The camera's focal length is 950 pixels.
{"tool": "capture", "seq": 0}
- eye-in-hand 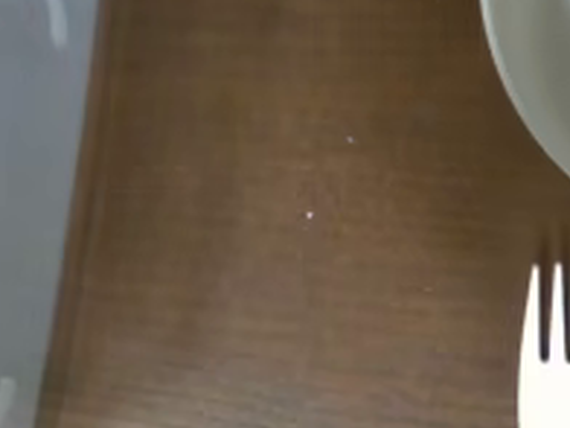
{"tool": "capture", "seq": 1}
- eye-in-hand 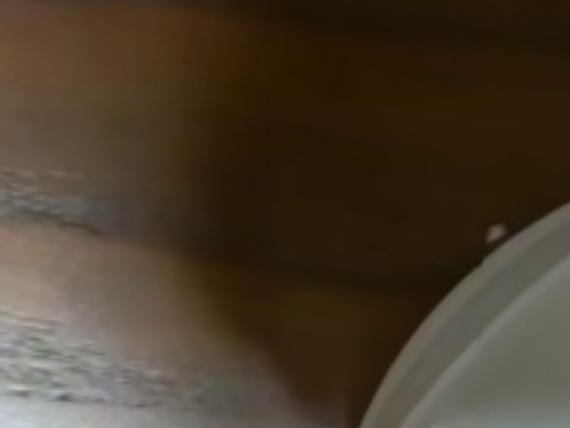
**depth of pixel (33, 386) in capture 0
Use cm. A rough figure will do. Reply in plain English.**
About 24 centimeters from the camera.

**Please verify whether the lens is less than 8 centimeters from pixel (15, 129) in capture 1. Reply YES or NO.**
NO

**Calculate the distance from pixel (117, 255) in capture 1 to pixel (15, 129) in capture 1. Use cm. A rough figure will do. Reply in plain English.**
Close to 2 centimeters.

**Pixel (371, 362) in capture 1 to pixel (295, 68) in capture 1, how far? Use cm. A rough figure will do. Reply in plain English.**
Around 4 centimeters, point to point.

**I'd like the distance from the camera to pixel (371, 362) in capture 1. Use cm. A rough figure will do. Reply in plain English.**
Its depth is about 12 centimeters.

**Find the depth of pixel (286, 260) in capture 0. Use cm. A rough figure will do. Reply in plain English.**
Around 24 centimeters.

